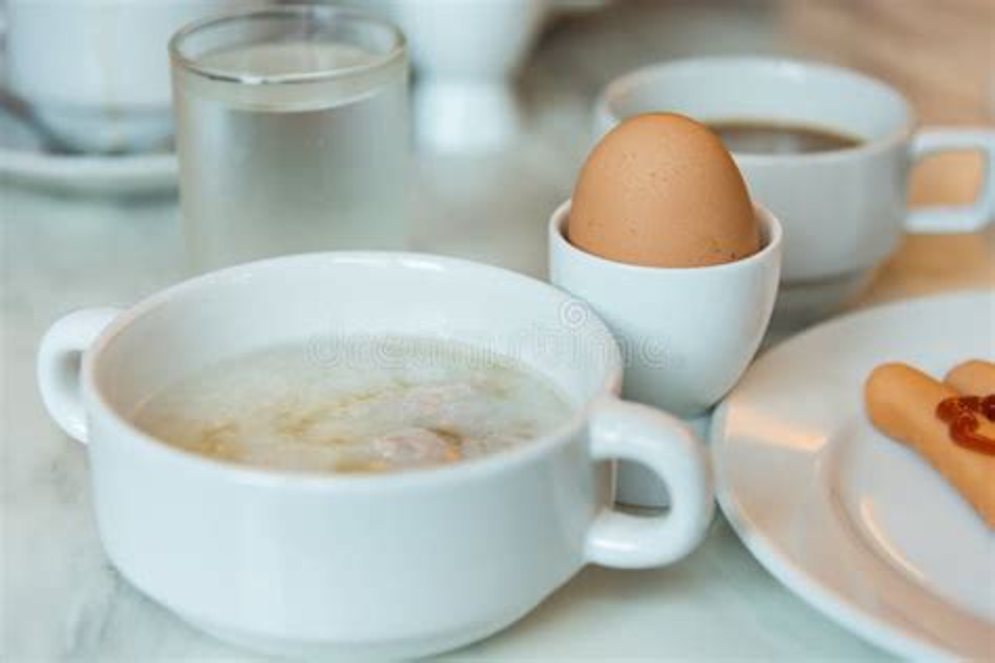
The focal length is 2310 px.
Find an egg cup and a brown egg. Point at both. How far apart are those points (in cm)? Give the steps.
Egg cup: pixel (674, 326), depth ≈ 54.9 cm
Brown egg: pixel (662, 198), depth ≈ 54.7 cm
Offset across the image ≈ 3.0 cm
Depth offset = 54.9 - 54.7 = 0.2 cm
Straight-line distance = √(offset across the image² + depth offset²) = √(3.0² + 0.2²) = 3.0 cm
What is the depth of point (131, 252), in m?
0.715
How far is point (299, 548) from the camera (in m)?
0.470
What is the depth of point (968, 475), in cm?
55.0
